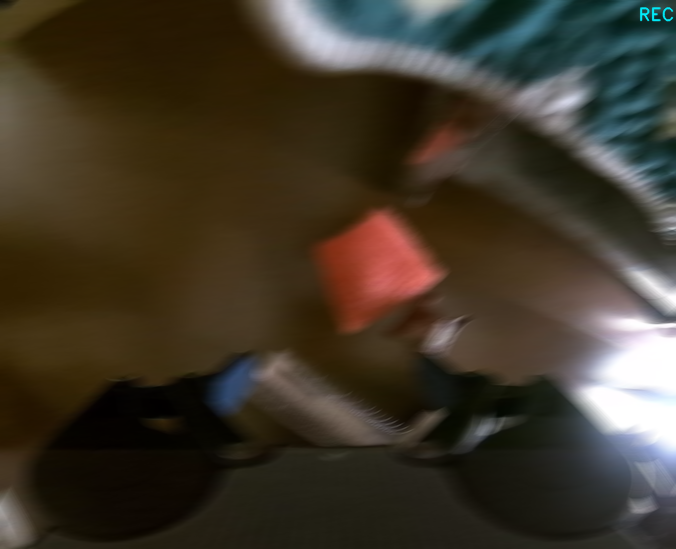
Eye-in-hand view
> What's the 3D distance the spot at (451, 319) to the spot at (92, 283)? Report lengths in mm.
~385 mm
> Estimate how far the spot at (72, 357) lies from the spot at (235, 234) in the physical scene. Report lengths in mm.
~248 mm
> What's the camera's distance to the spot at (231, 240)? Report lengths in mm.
~290 mm
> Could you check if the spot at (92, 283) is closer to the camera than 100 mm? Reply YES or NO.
NO
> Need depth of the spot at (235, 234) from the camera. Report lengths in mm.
~291 mm
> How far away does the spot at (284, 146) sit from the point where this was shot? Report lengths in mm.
~298 mm
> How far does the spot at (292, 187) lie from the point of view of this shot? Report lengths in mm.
~298 mm
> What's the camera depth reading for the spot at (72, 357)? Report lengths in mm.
~265 mm
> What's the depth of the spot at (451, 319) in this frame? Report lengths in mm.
~304 mm
